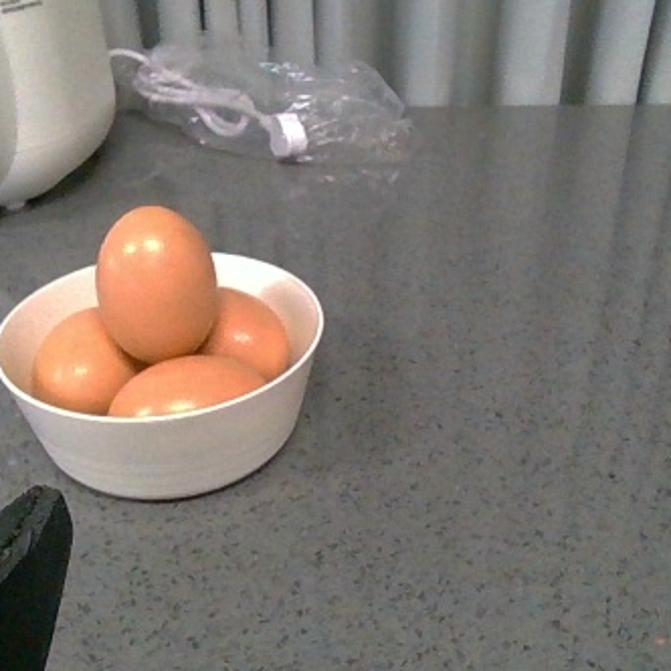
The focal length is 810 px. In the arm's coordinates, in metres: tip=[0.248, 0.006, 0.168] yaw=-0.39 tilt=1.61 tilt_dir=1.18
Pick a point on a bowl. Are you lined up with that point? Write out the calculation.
Bowl: pixel (158, 443)
Where the gripper would land if it went straight down: below the image
Gap right in the image ~ -0.060 m
Gap up in the image ~ 0.126 m
Image right, in the arm's axes = (cos(yaw), sin(yaw)) = (cos(-0.39), sin(-0.39)) = (0.925, -0.380)
Image up, in the arm's axes = (-sin(yaw), cos(yaw)) = (0.380, 0.925)
Move = gap right * image right + gap up * image up = -0.060 * (0.925, -0.380) + 0.126 * (0.380, 0.925) = (-0.008, 0.139) m
Goal = tip + move = (0.248, 0.006) + (-0.008, 0.139) = (0.240, 0.145) m
Distance to move = sqrt((-0.008)**2 + 0.139**2) = 0.139 m
Lined up (within 0.02 m)? 0.139 >= 0.02, so no
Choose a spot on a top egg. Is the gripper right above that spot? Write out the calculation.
Top egg: pixel (158, 285)
Where the gripper would land if it went straight down: below the image
Gap right in the image ~ -0.063 m
Gap up in the image ~ 0.166 m
Image right, in the arm's axes = (cos(yaw), sin(yaw)) = (cos(-0.39), sin(-0.39)) = (0.925, -0.380)
Image up, in the arm's axes = (-sin(yaw), cos(yaw)) = (0.380, 0.925)
Move = gap right * image right + gap up * image up = -0.063 * (0.925, -0.380) + 0.166 * (0.380, 0.925) = (0.005, 0.177) m
Goal = tip + move = (0.248, 0.006) + (0.005, 0.177) = (0.253, 0.183) m
Distance to move = sqrt(0.005**2 + 0.177**2) = 0.177 m
Lined up (within 0.02 m)? 0.177 >= 0.02, so no
